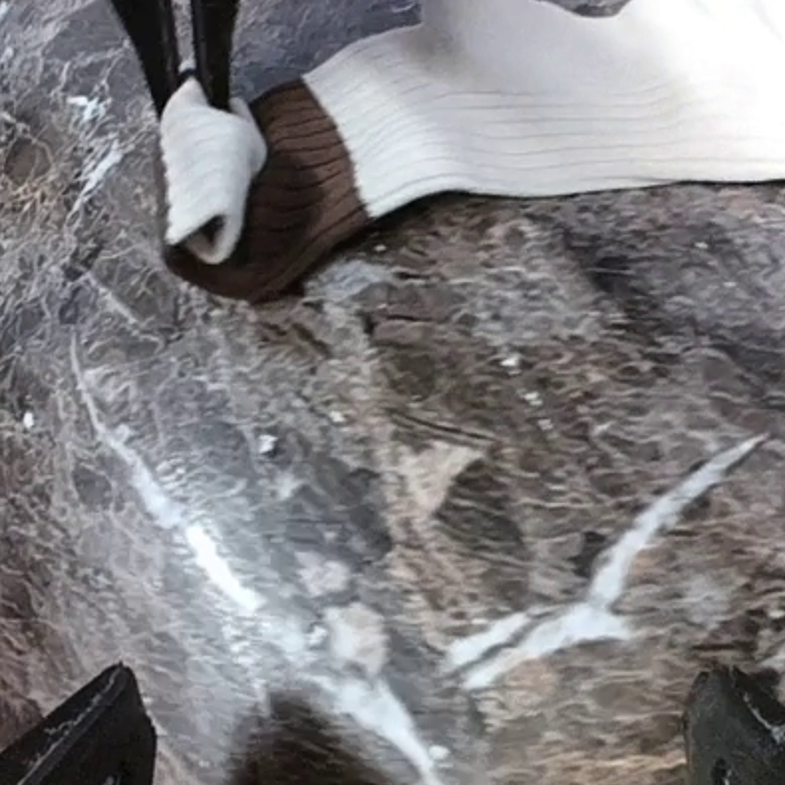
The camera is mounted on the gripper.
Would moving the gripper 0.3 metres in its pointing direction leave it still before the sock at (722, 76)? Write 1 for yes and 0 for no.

0

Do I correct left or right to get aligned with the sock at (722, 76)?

I'm going with right.

